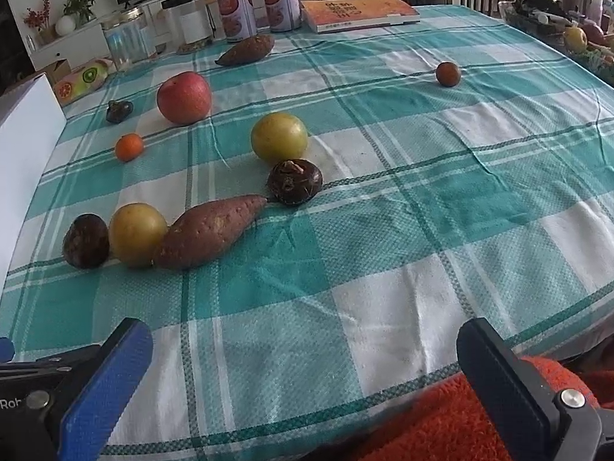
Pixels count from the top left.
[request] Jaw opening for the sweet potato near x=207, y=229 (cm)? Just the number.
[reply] 3.8
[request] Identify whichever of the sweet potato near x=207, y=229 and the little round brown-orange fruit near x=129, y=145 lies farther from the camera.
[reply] little round brown-orange fruit
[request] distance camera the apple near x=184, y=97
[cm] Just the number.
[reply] 37.9
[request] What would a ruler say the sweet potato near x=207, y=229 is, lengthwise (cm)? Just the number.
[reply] 7.3
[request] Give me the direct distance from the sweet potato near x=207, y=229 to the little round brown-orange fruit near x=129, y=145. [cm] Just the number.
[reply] 20.0
